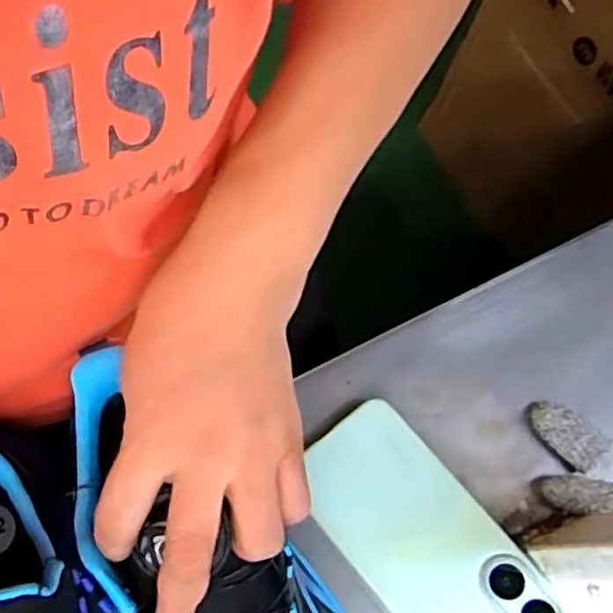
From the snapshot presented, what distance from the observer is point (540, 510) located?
412mm

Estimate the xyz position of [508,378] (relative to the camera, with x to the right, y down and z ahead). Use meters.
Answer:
(0.120, 0.046, 0.438)

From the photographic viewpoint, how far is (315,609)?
327 millimetres

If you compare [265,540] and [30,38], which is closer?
[30,38]

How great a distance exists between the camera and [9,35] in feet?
0.527

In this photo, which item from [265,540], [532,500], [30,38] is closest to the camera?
[30,38]

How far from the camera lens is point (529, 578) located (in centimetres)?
37.7

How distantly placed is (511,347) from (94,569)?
0.293 metres

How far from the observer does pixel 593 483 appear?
414 millimetres

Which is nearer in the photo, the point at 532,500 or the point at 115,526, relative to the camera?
the point at 115,526

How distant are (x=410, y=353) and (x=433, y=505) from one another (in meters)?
0.092

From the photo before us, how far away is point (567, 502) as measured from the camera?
0.406 m

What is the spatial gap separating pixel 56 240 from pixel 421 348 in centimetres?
26.2

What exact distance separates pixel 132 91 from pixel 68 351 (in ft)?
0.481

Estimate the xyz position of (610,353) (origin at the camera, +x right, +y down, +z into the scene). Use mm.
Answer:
(188, 33, 466)

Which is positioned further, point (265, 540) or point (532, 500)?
point (532, 500)

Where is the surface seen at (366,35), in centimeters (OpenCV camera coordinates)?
(2.1, -10.7, 29.6)

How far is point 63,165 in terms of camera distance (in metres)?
0.193

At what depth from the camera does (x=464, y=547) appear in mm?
381

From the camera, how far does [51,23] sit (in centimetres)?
16.6

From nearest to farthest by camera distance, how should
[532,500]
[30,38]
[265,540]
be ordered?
[30,38], [265,540], [532,500]

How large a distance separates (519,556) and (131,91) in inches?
12.52

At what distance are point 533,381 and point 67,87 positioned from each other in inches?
13.59
